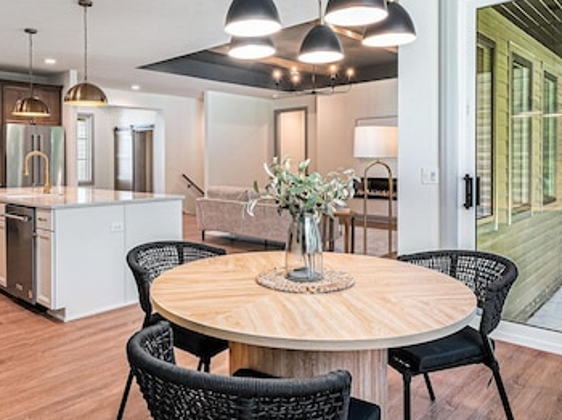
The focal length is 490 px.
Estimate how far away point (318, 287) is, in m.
1.77
